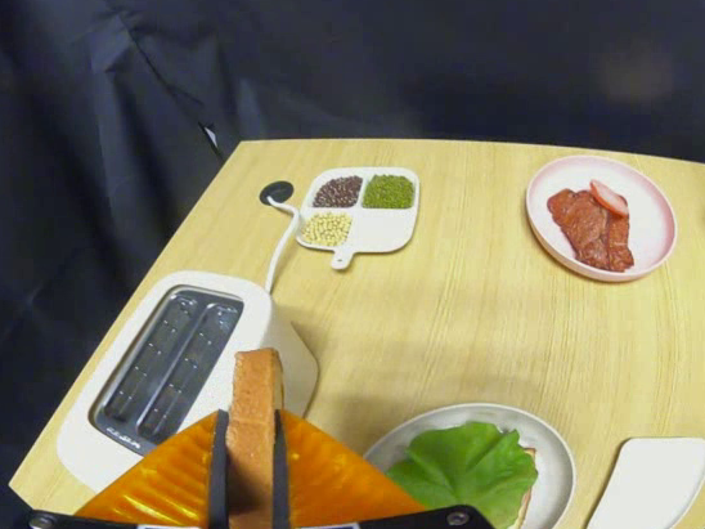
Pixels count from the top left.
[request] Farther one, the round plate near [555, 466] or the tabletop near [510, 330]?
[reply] The tabletop
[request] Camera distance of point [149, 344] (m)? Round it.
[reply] Around 0.29 m
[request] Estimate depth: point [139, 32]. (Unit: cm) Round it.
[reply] Around 70 cm
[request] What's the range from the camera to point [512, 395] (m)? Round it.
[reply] Around 0.37 m
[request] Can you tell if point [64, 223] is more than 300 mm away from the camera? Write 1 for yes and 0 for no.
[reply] 1
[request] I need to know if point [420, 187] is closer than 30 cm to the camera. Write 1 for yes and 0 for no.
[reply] 0
